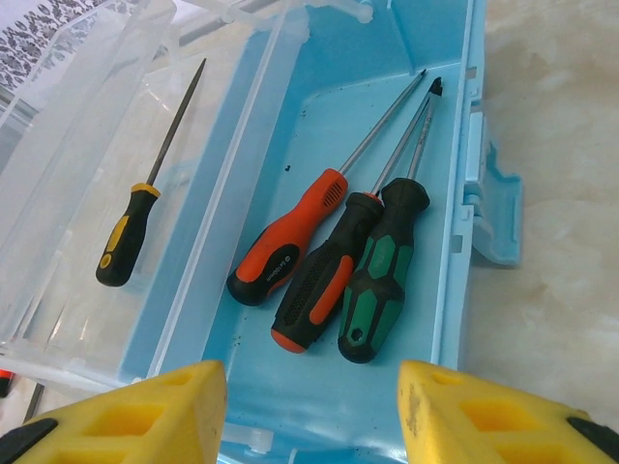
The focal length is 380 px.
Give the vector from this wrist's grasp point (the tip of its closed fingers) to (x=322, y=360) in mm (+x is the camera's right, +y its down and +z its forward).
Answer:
(7, 34, 118)

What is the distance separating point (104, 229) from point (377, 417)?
32.7 cm

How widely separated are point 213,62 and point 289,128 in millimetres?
192

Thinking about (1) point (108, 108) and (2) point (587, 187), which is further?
(1) point (108, 108)

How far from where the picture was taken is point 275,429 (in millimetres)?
208

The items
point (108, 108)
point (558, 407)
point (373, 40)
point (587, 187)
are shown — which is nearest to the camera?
point (558, 407)

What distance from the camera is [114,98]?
21.8 cm

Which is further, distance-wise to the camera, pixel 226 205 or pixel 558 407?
pixel 226 205

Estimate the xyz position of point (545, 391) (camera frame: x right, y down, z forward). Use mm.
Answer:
(101, 66, 160)

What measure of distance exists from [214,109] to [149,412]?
1.171ft

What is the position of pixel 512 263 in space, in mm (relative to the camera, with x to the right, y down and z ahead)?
(99, 13, 184)

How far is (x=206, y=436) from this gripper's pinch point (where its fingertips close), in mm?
28

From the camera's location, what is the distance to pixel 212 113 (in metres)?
0.382

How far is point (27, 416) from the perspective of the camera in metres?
0.314

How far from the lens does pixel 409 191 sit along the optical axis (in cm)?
20.6

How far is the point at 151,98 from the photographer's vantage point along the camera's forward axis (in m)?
0.465

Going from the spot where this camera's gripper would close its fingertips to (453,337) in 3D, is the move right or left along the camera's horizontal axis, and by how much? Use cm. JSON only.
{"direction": "right", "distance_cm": 4.5}

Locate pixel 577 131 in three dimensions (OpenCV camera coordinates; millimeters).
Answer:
(143, -56, 201)

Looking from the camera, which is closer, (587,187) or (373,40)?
(587,187)

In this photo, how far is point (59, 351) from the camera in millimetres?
334

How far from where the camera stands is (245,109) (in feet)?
0.600

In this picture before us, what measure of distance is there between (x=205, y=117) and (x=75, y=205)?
0.216 metres

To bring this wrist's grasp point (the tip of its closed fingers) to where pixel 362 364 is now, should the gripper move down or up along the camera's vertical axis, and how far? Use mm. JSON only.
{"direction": "down", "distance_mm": 33}

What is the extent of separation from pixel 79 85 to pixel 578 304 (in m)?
0.298

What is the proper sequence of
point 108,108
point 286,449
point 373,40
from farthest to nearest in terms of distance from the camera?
point 373,40 > point 108,108 > point 286,449

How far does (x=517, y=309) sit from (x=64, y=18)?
651 mm

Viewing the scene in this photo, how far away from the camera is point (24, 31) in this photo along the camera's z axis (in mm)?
548
